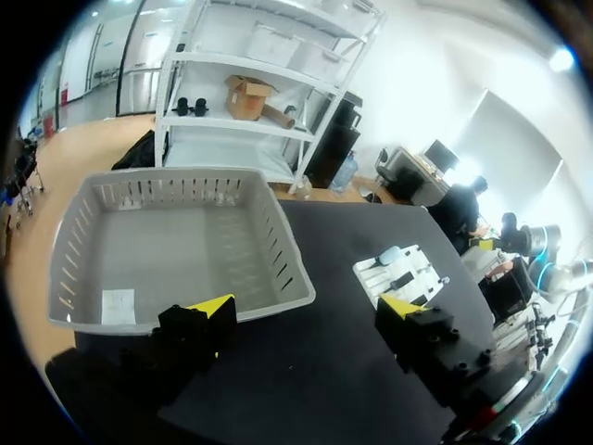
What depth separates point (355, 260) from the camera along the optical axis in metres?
0.381

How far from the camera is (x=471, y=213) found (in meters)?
1.302

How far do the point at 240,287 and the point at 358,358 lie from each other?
0.205 meters

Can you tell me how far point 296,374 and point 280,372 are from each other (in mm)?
21

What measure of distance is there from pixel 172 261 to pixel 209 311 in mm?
217

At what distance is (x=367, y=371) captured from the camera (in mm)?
224

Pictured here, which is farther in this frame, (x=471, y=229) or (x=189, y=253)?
(x=471, y=229)

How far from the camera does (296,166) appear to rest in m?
1.791

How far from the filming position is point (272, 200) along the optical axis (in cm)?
28.4

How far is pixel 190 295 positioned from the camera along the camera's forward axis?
21.9 cm

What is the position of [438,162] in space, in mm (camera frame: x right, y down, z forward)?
(1817, -874, 2098)

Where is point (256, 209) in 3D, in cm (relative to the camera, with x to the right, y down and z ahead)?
(-8.4, -2.9, 32.6)

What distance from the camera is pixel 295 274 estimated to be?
9.10 inches

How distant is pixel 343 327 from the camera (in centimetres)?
26.7

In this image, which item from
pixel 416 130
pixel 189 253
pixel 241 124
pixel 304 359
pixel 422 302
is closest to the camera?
pixel 304 359

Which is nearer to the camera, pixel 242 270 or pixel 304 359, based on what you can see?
pixel 304 359

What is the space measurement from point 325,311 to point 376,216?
0.361 meters

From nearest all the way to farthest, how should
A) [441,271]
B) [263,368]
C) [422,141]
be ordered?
[263,368], [441,271], [422,141]

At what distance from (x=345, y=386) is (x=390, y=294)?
0.206m

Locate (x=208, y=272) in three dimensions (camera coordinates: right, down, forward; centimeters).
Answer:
(-14.0, 6.5, 25.2)

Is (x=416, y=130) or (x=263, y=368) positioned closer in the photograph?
(x=263, y=368)

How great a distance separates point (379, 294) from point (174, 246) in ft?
1.204

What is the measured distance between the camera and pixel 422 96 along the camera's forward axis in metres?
1.687
